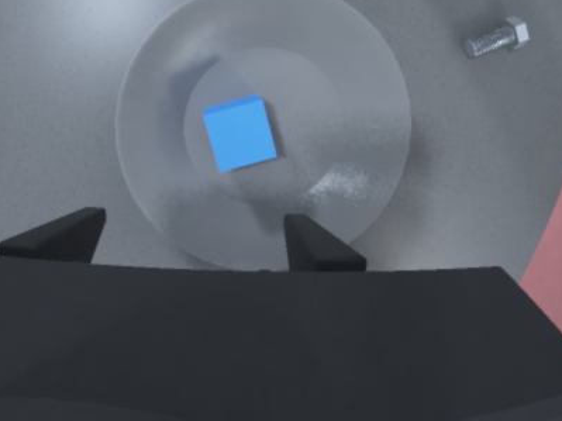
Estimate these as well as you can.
For the log: distance between the bolt seen at <504, 35> and the plate seen at <309, 107>? Reply in plain English.
Answer:
Close to 14.3 cm.
Estimate depth: the bolt seen at <504, 35>. Reply in plain English.
Answer:
23.5 cm, roughly.
Seen from the camera, which is farther off, the plate seen at <309, 107> or the spot at <385, 230>? Reply in plain English.
Answer:
The more distant is the spot at <385, 230>.
From this vantage point, how far off is the block seen at <240, 133>? Reply in plain English.
Answer:
Roughly 21.2 cm.
how far between the block seen at <240, 133> and the spot at <542, 306>
Reply in plain English.
Answer:
I'd say 152.9 cm.
